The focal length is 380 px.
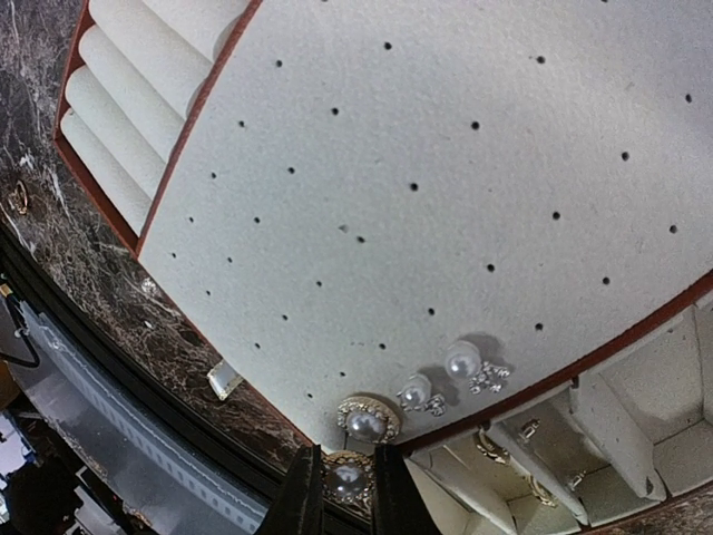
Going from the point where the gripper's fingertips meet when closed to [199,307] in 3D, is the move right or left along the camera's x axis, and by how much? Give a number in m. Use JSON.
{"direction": "left", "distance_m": 0.040}

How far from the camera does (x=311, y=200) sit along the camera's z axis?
0.231 ft

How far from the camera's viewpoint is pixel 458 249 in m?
0.062

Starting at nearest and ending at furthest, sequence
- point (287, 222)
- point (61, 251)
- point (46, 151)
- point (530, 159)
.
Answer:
point (530, 159) → point (287, 222) → point (46, 151) → point (61, 251)

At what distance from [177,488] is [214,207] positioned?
11.33 inches

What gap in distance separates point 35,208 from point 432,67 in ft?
0.815

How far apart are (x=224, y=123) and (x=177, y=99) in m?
0.017

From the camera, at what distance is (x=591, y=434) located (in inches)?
2.54

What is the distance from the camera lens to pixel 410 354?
0.248 ft

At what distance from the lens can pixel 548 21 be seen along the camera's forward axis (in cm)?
4.1

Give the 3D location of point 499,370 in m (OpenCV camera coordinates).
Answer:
(0.029, 0.019, 0.067)

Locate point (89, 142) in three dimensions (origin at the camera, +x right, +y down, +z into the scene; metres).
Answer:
(-0.082, -0.040, 0.099)

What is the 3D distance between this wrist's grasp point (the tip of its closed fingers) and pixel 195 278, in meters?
0.063

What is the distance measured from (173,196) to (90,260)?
12.3cm

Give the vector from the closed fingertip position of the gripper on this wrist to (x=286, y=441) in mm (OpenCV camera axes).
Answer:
(-26, 23, 59)

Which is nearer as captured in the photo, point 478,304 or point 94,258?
point 478,304

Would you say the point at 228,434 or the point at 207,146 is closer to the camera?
the point at 207,146

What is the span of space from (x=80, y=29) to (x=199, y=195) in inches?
2.77

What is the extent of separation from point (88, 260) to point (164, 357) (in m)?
0.066

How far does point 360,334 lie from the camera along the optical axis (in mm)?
79

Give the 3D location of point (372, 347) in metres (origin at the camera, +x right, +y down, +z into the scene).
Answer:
(0.006, 0.016, 0.079)

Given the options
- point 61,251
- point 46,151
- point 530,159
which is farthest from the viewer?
point 61,251

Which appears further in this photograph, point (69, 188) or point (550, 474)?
point (69, 188)

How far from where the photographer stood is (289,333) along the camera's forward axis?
8.8cm

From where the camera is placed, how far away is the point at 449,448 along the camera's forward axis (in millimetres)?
107

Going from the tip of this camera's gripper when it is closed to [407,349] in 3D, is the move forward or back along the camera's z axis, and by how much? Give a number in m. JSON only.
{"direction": "back", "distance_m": 0.018}

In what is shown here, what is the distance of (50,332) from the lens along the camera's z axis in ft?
0.804
